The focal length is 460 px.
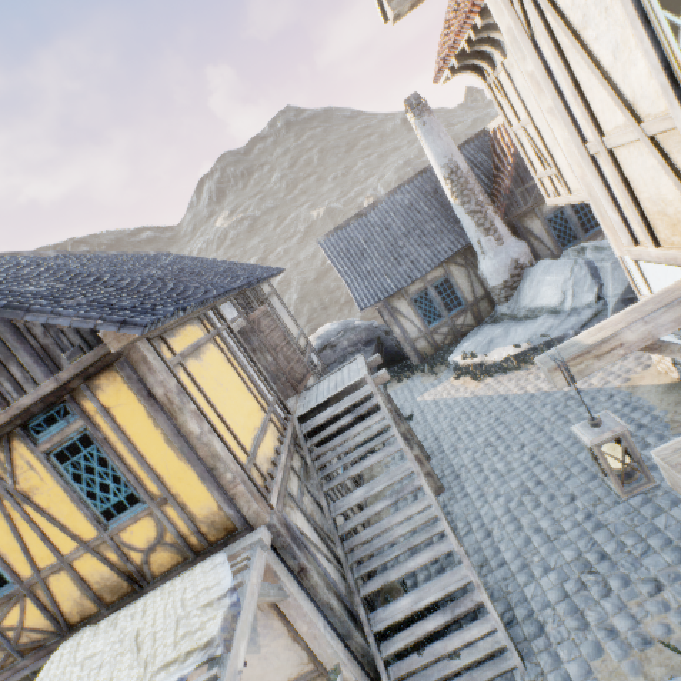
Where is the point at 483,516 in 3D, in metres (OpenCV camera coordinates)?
(2.58, 3.19, 8.39)

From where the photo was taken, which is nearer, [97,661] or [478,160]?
[97,661]

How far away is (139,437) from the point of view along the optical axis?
5.73 meters

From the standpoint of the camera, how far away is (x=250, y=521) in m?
6.03

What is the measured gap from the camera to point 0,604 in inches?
242

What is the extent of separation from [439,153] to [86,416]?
13049mm

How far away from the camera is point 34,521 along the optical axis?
594 cm

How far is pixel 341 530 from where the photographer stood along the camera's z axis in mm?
7572

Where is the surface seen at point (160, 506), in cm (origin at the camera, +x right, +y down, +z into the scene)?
(-236, 216, 590)

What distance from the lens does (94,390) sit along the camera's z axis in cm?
560

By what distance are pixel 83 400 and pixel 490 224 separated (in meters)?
13.2

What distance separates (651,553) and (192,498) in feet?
19.7

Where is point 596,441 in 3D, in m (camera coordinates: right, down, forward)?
(1.76, 0.70, 3.22)

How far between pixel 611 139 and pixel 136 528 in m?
6.65

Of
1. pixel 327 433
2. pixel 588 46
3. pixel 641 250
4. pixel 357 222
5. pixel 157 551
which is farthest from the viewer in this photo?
pixel 357 222

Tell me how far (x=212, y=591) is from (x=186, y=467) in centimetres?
152

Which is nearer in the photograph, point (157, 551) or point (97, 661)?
point (97, 661)

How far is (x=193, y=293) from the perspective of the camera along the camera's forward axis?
711 centimetres

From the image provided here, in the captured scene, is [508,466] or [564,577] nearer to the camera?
[564,577]

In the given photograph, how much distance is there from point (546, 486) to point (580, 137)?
6.36 m

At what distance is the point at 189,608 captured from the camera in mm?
4921

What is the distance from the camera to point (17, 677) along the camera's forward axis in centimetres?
640

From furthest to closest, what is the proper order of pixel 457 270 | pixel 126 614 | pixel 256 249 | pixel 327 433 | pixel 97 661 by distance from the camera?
pixel 256 249, pixel 457 270, pixel 327 433, pixel 126 614, pixel 97 661
